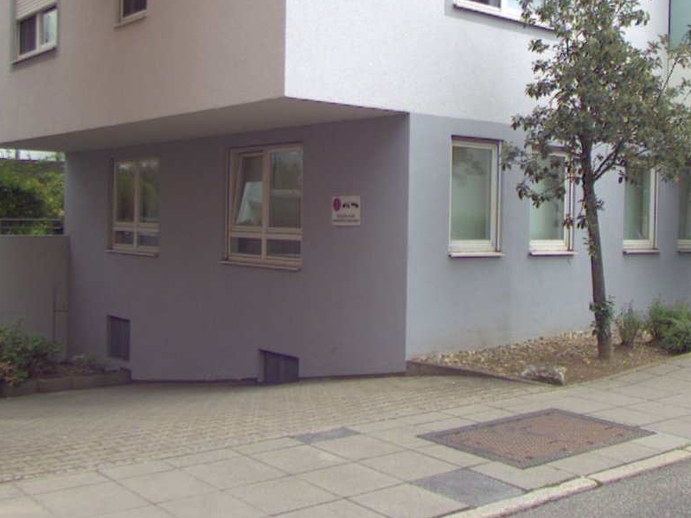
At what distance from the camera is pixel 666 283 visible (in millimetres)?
13435

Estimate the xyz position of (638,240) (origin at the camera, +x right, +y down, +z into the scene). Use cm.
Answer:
(436, -27, 1309)

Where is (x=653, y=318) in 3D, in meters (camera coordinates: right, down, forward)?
(3.83, 0.71, 11.03)

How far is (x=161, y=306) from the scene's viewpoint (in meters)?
14.6

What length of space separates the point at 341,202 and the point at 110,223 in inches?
264

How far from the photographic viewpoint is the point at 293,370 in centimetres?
1182

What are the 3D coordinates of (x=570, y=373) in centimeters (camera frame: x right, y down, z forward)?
(233, 114, 917)

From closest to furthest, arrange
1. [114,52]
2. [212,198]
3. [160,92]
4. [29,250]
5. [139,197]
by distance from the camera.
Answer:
[160,92] < [114,52] < [212,198] < [29,250] < [139,197]

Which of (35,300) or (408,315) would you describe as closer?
(408,315)

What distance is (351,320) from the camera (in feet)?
35.6

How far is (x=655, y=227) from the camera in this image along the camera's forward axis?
13.3 meters

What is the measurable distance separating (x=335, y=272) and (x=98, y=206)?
7.13 meters

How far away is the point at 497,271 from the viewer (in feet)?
35.9

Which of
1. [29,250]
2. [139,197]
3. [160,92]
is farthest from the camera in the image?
[139,197]

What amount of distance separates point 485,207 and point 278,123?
9.78ft

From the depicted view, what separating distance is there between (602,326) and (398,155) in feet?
9.82

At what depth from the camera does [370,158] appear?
10.5 metres

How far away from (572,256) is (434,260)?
8.55ft

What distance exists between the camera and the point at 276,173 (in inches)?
490

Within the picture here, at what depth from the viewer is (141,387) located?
41.5 feet

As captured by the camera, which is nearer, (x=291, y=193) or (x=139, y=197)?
(x=291, y=193)

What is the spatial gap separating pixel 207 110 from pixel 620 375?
17.8 ft

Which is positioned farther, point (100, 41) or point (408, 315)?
point (100, 41)
